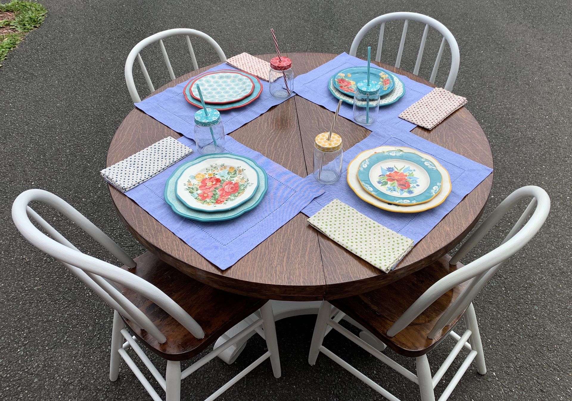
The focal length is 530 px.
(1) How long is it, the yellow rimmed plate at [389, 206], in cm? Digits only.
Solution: 28.0
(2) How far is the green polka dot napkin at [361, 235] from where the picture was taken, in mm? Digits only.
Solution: 1349
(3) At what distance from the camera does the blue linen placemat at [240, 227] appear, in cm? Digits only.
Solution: 137.0
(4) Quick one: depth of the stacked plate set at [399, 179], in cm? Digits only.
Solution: 147.5
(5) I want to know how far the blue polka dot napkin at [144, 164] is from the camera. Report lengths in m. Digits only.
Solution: 1.545
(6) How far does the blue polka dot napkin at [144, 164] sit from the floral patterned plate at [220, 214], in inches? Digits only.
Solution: 12.6
